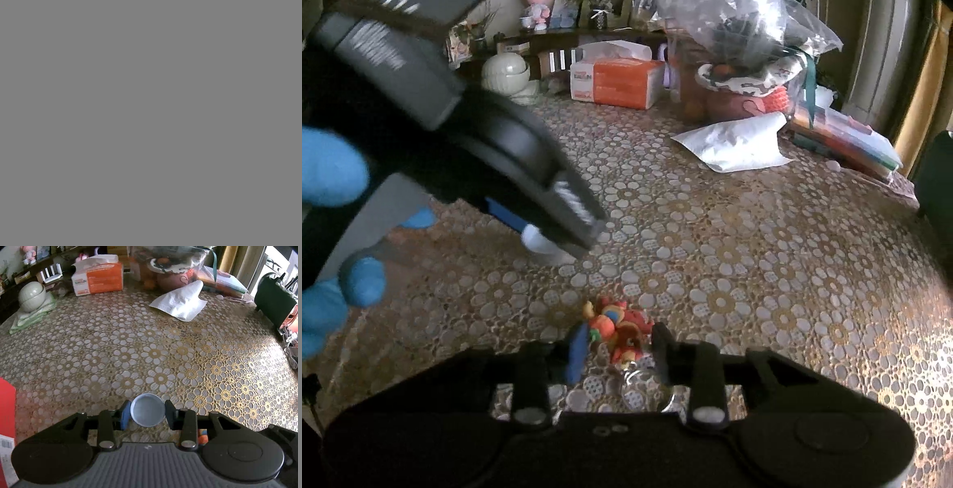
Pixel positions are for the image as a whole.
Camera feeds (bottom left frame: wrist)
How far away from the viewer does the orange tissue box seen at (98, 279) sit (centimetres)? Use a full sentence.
The orange tissue box seen at (98, 279) has a depth from the camera of 27.6 centimetres.
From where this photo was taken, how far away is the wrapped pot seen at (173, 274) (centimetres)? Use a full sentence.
In camera coordinates, the wrapped pot seen at (173, 274) has a depth of 26.9 centimetres.
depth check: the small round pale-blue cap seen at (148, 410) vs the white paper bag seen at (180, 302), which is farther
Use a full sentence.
Depth comparison of the small round pale-blue cap seen at (148, 410) and the white paper bag seen at (180, 302): the farther is the white paper bag.
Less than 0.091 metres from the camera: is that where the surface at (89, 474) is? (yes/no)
Yes
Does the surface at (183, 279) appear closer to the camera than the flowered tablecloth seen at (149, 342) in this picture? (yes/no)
No
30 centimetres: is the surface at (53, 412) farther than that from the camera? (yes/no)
No
